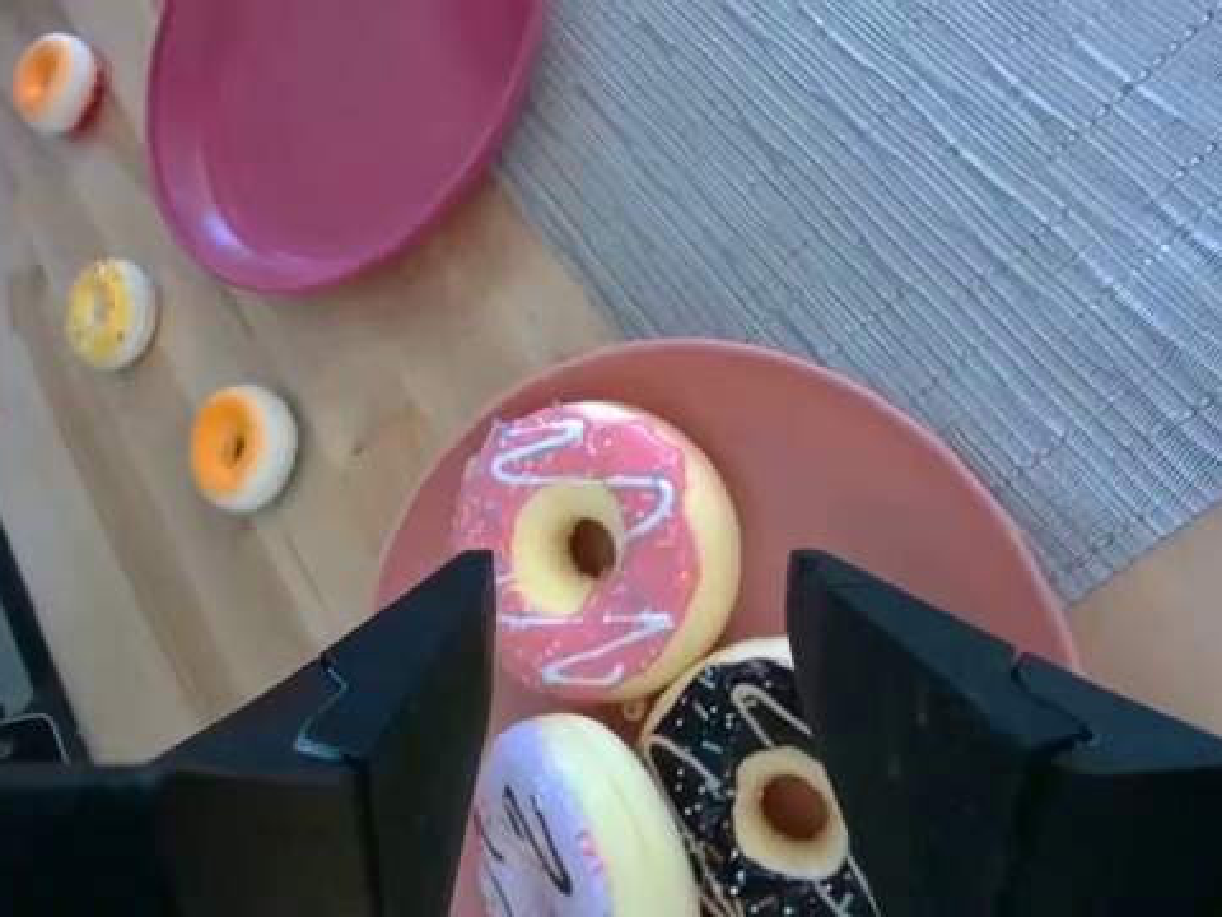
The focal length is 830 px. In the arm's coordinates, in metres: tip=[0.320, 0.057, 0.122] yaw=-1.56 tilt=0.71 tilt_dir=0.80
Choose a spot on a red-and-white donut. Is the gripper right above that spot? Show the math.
Red-and-white donut: at (614, 607)
Spot straight below the gripper: (868, 572)
Error right in the picture ≈ -0.054 m
Error up in the picture ≈ -0.008 m
Picture right, in the arm's axes = (cos(yaw), sin(yaw)) = (cos(-1.56), sin(-1.56)) = (0.011, -1.000)
Picture up, in the arm's axes = (-sin(yaw), cos(yaw)) = (1.000, 0.011)
Move = error right × picture right + error up × picture up = -0.054 × (0.011, -1.000) + (-0.008) × (1.000, 0.011) = (-0.009, 0.054) m
Goal = tip + move = (0.320, 0.057) + (-0.009, 0.054) = (0.311, 0.111) m
Distance to move = √((-0.009)² + 0.054²) = 0.055 m
Lined up (within 0.02 m)? 0.055 ≥ 0.02, so no
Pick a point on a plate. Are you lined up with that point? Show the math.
Plate: at (332, 103)
Spot straight below the gripper: (868, 572)
Error right in the picture ≈ -0.193 m
Error up in the picture ≈ 0.180 m
Picture right, in the arm's axes = (cos(yaw), sin(yaw)) = (cos(-1.56), sin(-1.56)) = (0.011, -1.000)
Picture up, in the arm's axes = (-sin(yaw), cos(yaw)) = (1.000, 0.011)
Move = error right × picture right + error up × picture up = -0.193 × (0.011, -1.000) + 0.180 × (1.000, 0.011) = (0.178, 0.195) m
Goal = tip + move = (0.320, 0.057) + (0.178, 0.195) = (0.498, 0.252) m
Distance to move = √(0.178² + 0.195²) = 0.264 m
Lined up (within 0.02 m)? 0.264 ≥ 0.02, so no
